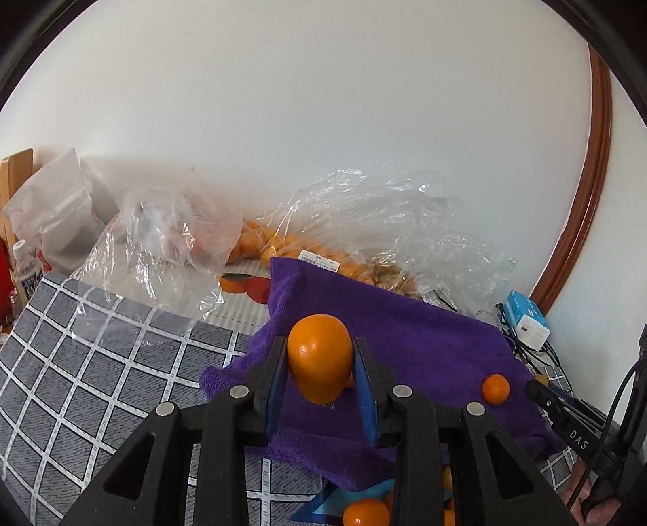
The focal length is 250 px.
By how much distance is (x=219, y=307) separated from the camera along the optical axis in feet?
0.832

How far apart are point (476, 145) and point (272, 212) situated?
38.8 cm

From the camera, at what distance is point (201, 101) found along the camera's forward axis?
29.6 cm

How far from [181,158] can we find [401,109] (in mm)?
377

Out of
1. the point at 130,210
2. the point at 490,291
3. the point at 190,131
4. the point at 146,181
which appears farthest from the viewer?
the point at 490,291

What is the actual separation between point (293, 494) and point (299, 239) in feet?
0.997

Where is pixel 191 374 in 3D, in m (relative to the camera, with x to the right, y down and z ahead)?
(-0.104, 0.076, 0.172)

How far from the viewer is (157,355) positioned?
6.74 inches

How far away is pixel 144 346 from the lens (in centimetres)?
17.1

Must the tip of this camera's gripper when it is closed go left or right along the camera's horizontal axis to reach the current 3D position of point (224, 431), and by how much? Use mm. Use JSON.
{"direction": "left", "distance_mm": 26}

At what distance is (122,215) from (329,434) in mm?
313

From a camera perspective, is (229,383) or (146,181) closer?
(229,383)

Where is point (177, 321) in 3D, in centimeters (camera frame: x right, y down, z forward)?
(-13.2, 3.8, 20.2)

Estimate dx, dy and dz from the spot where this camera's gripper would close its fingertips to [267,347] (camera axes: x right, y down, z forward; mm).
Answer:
(-39, 16, 52)

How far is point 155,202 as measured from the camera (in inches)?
9.52

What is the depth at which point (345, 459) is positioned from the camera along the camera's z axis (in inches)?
4.79

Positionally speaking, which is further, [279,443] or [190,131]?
[190,131]

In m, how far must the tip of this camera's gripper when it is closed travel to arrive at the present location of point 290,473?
0.100

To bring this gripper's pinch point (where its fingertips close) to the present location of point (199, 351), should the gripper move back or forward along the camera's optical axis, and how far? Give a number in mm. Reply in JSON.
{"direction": "forward", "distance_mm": 61}

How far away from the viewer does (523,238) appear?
1.423 feet

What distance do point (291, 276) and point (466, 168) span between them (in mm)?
372

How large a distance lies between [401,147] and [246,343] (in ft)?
1.207

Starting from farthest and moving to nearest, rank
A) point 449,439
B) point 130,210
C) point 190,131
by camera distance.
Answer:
point 190,131 > point 130,210 > point 449,439

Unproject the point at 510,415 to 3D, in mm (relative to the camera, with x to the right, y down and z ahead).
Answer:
(234, 165, 203)

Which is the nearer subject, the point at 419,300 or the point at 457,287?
the point at 419,300

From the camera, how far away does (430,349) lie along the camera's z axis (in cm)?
28.5

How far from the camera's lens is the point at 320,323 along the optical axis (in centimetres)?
10.9
